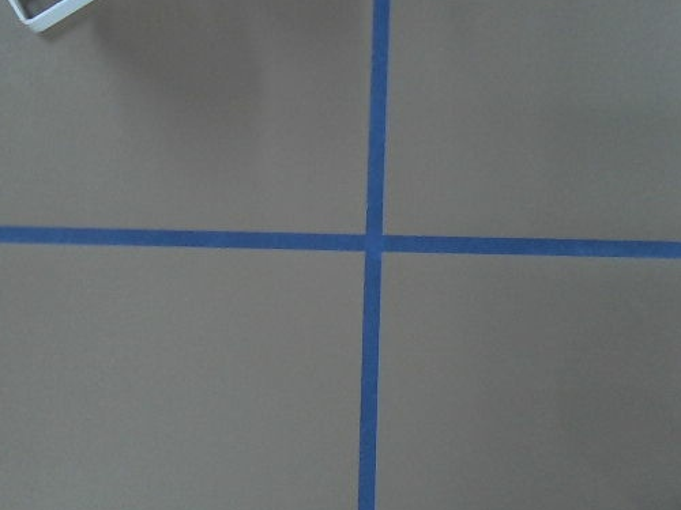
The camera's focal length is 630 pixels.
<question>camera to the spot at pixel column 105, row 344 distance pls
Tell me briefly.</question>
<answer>The camera is 386 mm from the spot at pixel column 105, row 344.</answer>
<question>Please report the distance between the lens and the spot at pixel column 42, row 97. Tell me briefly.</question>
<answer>The depth is 396 mm.</answer>
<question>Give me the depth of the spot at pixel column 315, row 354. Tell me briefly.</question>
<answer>The camera is 388 mm from the spot at pixel column 315, row 354.</answer>
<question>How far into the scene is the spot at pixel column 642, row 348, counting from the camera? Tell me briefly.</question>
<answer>Close to 392 mm.</answer>
